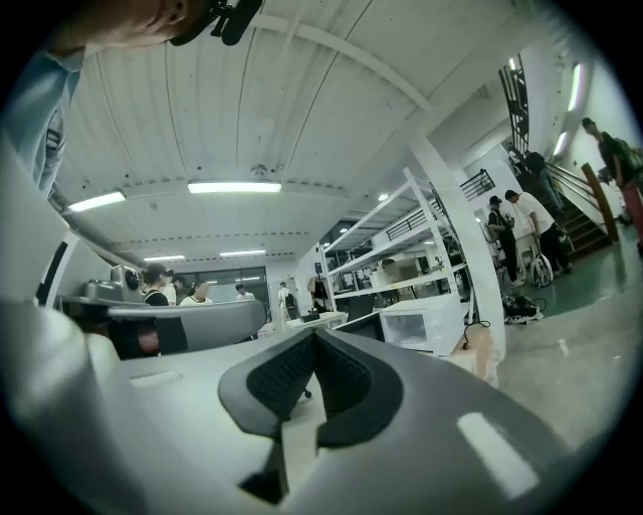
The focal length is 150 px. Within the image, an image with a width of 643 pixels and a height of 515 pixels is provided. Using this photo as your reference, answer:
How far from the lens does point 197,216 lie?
2403 millimetres

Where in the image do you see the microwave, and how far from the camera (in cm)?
(427, 325), 62.2 cm

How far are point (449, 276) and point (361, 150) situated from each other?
1.96 meters

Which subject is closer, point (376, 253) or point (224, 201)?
point (376, 253)

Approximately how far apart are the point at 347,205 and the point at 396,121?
1614mm

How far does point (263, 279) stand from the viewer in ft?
17.08

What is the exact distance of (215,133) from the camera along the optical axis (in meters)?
1.18

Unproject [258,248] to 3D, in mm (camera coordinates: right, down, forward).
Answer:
(-1884, -208, 4527)

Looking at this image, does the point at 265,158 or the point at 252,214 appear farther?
the point at 252,214

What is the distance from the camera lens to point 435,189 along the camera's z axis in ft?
4.47

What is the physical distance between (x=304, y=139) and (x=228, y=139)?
2.929 feet

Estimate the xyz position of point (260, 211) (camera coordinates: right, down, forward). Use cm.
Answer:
(-116.6, -87.3, 284.9)

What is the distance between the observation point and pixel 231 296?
4.66 meters

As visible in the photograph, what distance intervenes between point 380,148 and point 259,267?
195.49 inches

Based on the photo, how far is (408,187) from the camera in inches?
46.64

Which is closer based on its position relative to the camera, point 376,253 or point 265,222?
point 376,253

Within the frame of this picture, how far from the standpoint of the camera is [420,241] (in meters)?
1.65

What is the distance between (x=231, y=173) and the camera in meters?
1.77
